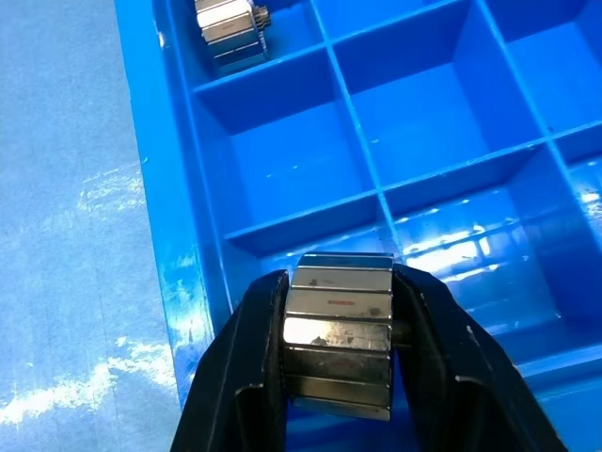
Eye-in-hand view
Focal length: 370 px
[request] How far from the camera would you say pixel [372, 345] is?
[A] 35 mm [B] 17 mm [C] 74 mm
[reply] C
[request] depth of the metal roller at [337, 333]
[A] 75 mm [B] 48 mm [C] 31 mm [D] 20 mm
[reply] A
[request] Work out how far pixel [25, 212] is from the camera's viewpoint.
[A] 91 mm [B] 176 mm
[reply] B
